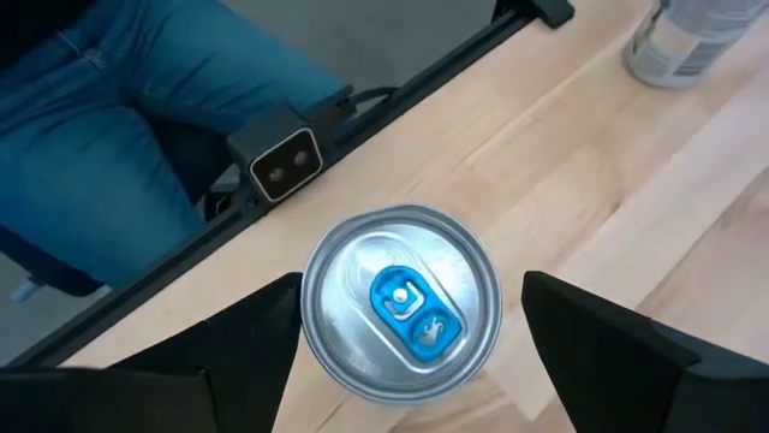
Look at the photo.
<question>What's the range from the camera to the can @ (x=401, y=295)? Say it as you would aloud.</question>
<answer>Ten centimetres.</answer>
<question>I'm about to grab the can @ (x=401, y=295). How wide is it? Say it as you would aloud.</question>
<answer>Five centimetres.</answer>
